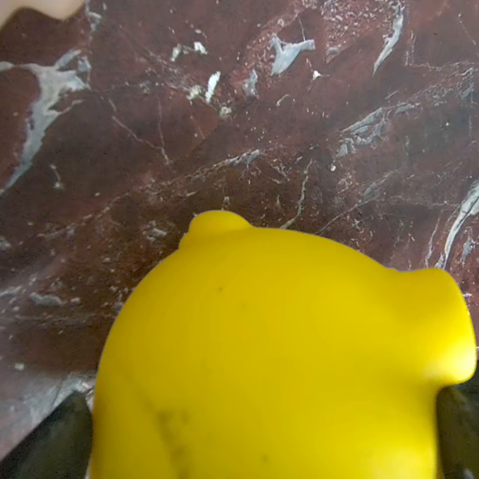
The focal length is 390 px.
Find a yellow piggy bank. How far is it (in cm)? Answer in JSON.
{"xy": [283, 354], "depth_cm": 8.4}
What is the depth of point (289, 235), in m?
0.11
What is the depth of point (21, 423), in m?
0.14
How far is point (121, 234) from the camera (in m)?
0.15
